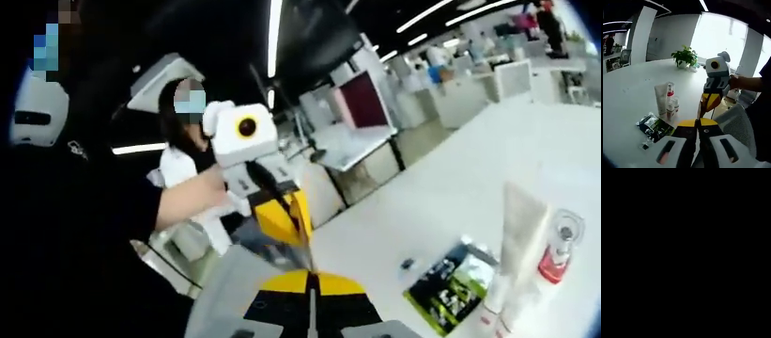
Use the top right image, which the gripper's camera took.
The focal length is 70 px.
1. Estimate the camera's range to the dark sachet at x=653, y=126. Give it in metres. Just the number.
0.267
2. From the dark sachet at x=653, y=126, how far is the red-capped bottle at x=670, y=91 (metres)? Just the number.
0.183
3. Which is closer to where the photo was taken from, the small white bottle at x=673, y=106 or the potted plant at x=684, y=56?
small white bottle
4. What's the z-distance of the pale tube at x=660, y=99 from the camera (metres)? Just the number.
0.271
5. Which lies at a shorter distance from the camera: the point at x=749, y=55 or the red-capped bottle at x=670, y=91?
red-capped bottle at x=670, y=91
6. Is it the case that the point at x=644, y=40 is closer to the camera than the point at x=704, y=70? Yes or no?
No
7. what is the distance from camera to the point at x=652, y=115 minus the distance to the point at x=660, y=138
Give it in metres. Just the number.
0.090
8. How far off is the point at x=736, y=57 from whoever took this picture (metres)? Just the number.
1.854
